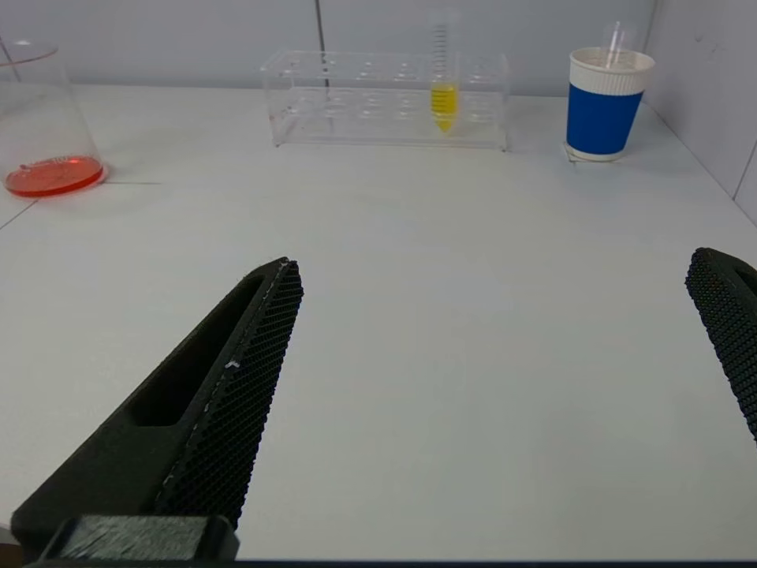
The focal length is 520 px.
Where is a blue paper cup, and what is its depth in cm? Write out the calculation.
Location: (606, 89)
Edges: (601, 160), (611, 69)
Span in the image = √((611 - 601)² + (160 - 69)²) = 92 px
Actual span ≈ 8.6 cm
Distance = focal length · actual span / span in the image = 520 · 8.6 / 92 = 48.6 cm
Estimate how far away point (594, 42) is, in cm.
63.9
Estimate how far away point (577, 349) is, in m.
0.300
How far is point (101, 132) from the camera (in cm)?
53.2
